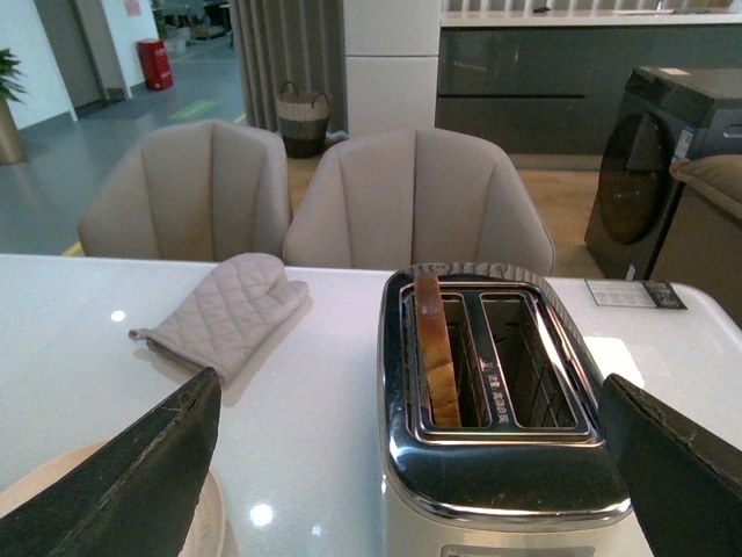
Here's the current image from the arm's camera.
the toaster at <497, 464> left/right of gripper: right
the bread at <434, 349> left or right of hand: right
fingers to the toaster at <497, 464> forward along the approach axis: 9.8 centimetres
the bread at <434, 349> distance along gripper axis: 16.9 centimetres
EE vertical move in image to aim at the toaster at <497, 464>: down
